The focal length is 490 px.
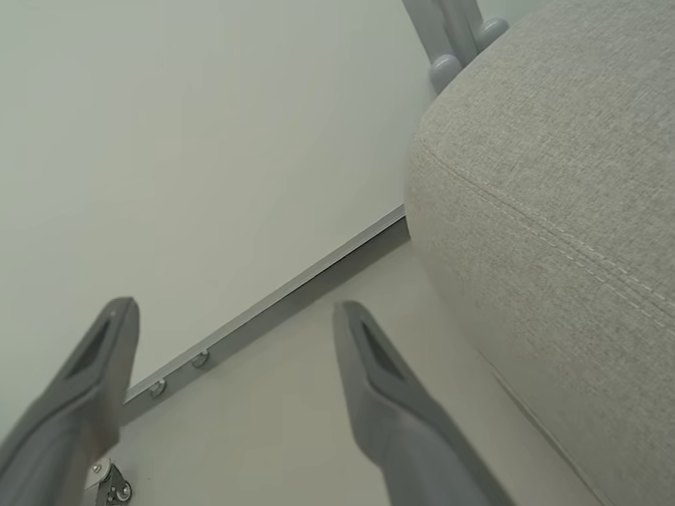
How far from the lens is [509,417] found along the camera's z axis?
1.838ft

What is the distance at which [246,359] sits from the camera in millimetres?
816

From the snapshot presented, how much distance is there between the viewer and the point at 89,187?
596 mm

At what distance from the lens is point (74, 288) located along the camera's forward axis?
25.90 inches

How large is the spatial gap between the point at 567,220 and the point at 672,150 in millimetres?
50

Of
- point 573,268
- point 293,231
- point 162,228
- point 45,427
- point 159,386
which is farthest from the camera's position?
point 159,386

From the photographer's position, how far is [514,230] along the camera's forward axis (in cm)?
30.4

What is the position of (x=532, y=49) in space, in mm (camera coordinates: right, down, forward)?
(125, -133, 360)

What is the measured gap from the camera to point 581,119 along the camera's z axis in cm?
29.6

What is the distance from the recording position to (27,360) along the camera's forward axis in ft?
2.255

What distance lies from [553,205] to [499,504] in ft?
0.792

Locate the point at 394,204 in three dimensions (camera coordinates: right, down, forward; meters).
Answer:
(0.080, -0.071, 0.768)

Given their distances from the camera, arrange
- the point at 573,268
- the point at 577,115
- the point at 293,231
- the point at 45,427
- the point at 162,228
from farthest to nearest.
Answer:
the point at 293,231, the point at 162,228, the point at 577,115, the point at 573,268, the point at 45,427

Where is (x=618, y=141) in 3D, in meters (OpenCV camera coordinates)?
(0.133, -0.054, 0.273)

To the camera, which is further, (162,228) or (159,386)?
(159,386)

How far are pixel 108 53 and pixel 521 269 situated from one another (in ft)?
1.624

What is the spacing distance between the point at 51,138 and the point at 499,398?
60.6 centimetres

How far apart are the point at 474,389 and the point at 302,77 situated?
16.78 inches

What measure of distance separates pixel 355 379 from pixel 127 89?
0.575 metres

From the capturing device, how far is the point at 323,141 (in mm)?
679

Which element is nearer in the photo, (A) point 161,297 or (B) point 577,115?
(B) point 577,115

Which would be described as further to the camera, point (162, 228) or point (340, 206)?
point (340, 206)

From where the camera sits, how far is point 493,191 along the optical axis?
0.324 meters
